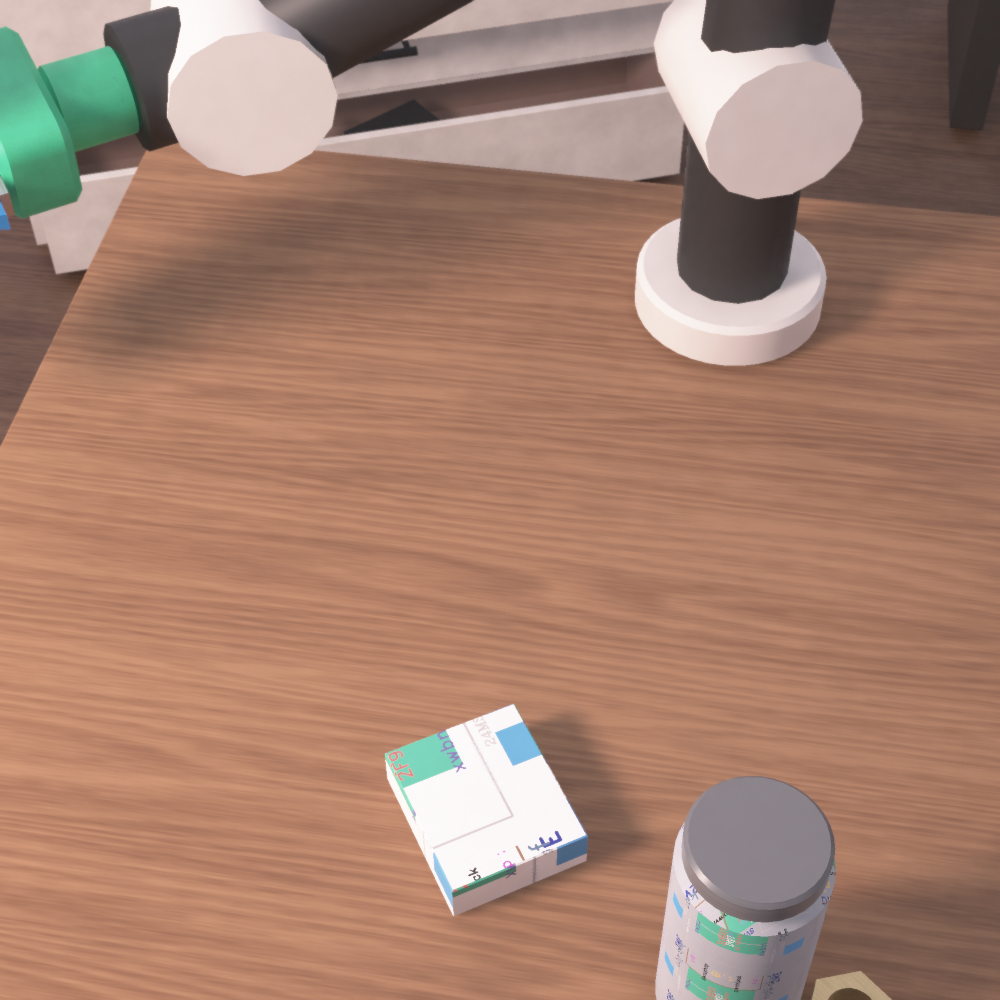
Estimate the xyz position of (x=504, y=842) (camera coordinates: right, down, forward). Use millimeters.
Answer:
(2, 173, 847)

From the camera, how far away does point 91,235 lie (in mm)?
2027

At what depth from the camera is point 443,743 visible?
88.6 cm

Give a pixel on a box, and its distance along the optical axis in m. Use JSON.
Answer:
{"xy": [485, 809], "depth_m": 0.860}

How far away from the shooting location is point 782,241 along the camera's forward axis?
42.23 inches

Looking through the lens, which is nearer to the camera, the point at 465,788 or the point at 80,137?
the point at 465,788

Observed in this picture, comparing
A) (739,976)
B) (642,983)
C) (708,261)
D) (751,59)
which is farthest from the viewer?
(708,261)

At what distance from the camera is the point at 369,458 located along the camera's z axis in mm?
1057

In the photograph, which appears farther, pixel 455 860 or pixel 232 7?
pixel 232 7

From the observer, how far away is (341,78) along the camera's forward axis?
203.1cm

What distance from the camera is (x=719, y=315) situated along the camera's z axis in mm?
1090

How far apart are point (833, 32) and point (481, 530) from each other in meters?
1.63

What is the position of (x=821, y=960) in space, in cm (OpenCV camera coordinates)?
(16.0, 22.9, 83.2)

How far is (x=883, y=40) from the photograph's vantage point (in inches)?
94.48

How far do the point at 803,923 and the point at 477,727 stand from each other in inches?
9.57

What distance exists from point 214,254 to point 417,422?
0.731 feet

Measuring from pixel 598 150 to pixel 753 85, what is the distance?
1.19 metres

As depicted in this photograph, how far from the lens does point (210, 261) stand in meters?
1.18
